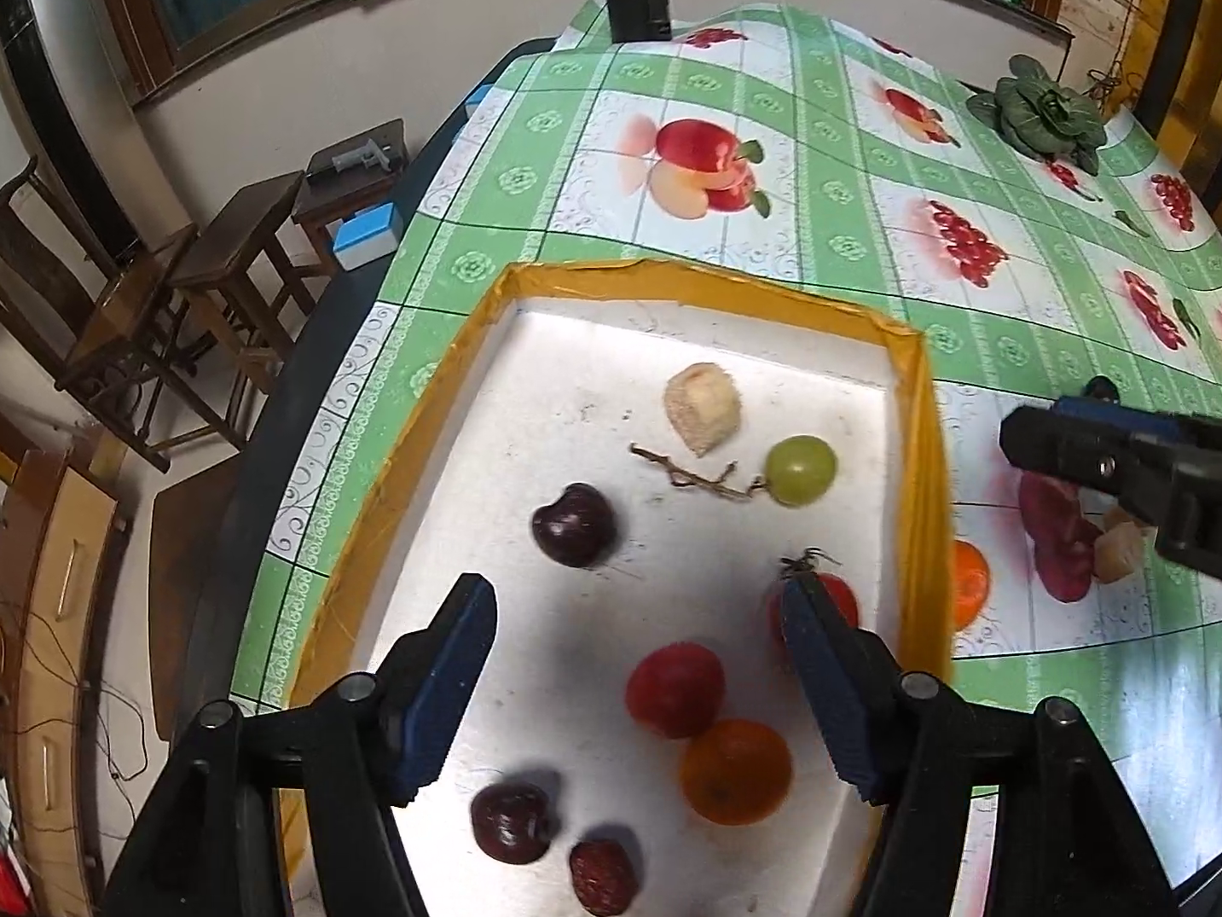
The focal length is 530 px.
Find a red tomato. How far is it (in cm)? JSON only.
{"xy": [674, 691], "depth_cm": 14.6}
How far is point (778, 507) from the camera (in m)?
0.200
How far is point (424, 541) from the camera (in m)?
0.191
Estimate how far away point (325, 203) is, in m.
0.867
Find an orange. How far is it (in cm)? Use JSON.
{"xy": [737, 768], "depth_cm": 13.0}
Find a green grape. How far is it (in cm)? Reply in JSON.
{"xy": [802, 464], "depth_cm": 18.6}
